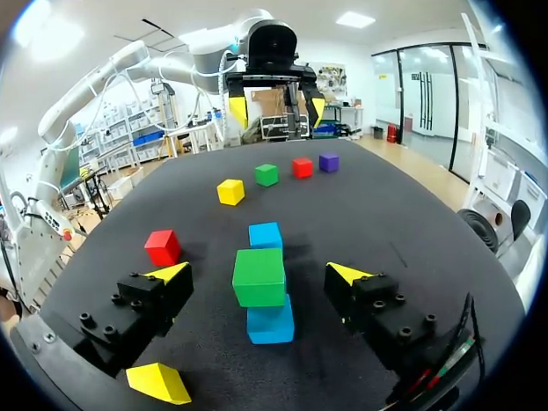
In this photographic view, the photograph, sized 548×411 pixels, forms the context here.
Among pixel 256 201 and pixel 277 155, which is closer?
pixel 256 201

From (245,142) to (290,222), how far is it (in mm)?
4144

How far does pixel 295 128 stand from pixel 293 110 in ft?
0.834

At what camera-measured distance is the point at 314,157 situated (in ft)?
1.477

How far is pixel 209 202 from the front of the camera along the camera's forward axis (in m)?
0.300

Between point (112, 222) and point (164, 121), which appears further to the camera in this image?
point (164, 121)

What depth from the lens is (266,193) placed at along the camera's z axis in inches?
12.30

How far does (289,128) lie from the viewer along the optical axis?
8.057 ft

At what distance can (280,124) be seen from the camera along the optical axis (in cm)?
357.1

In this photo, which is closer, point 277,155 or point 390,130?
point 277,155

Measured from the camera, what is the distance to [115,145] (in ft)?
11.337

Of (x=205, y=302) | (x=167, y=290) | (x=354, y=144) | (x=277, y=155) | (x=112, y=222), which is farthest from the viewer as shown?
(x=354, y=144)

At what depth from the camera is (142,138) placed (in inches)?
139.28

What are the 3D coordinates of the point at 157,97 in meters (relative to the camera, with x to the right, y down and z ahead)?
(-2.663, -2.507, 3.140)

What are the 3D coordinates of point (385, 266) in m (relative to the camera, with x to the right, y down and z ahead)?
(0.116, 0.063, 0.161)

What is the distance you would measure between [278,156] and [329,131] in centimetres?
388.9

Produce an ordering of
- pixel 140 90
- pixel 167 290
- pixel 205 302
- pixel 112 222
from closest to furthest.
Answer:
1. pixel 167 290
2. pixel 205 302
3. pixel 112 222
4. pixel 140 90

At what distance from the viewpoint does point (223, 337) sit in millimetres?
115

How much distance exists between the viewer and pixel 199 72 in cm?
33.1

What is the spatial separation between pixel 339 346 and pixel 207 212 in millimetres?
248

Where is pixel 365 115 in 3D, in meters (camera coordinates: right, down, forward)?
(2.489, -2.375, 4.136)

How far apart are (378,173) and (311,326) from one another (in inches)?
13.35

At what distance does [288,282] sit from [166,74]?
1.929 ft
